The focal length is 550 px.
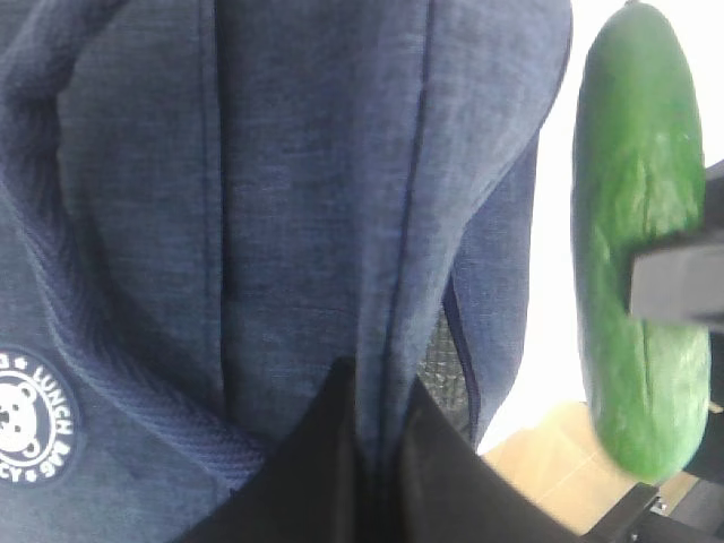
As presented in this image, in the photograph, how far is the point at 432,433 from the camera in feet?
0.283

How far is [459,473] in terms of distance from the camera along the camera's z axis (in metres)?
0.076

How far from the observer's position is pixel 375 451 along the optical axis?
0.096 m

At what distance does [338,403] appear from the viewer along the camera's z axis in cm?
9.6

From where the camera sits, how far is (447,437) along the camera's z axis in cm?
8.6

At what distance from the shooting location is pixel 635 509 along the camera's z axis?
67.2cm
